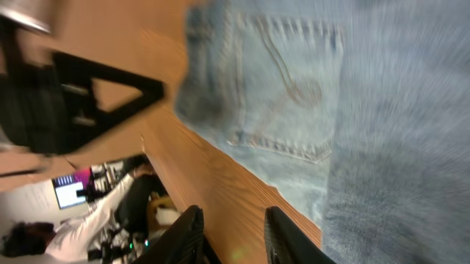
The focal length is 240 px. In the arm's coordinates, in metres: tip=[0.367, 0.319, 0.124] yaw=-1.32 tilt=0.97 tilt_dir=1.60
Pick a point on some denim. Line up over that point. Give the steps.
Denim: pixel (324, 94)
Where the gripper would land: (387, 153)
Offset right in the image ≈ -0.055 m
Offset up in the image ≈ 0.038 m
Image right, in the arm's axes = (cos(yaw), sin(yaw)) = (cos(-1.32), sin(-1.32)) = (0.248, -0.969)
Image up, in the arm's axes = (-sin(yaw), cos(yaw)) = (0.969, 0.248)
Move = offset right × image right + offset up × image up = -0.055 × (0.248, -0.969) + 0.038 × (0.969, 0.248) = (0.023, 0.063) m
Goal = tip + move = (0.367, 0.319) + (0.023, 0.063) = (0.390, 0.382) m
Distance to move = √(0.023² + 0.063²) = 0.067 m
Lined up before the move (within 0.02 m)? 0.067 ≥ 0.02, so no
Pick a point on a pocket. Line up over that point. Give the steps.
Pocket: pixel (288, 48)
Where the gripper would land: (387, 153)
Offset right in the image ≈ -0.088 m
Offset up in the image ≈ 0.077 m
Image right, in the arm's axes = (cos(yaw), sin(yaw)) = (cos(-1.32), sin(-1.32)) = (0.248, -0.969)
Image up, in the arm's axes = (-sin(yaw), cos(yaw)) = (0.969, 0.248)
Move = offset right × image right + offset up × image up = -0.088 × (0.248, -0.969) + 0.077 × (0.969, 0.248) = (0.053, 0.104) m
Goal = tip + move = (0.367, 0.319) + (0.053, 0.104) = (0.420, 0.423) m
Distance to move = √(0.053² + 0.104²) = 0.117 m
Lined up before the move (within 0.02 m)? 0.117 ≥ 0.02, so no
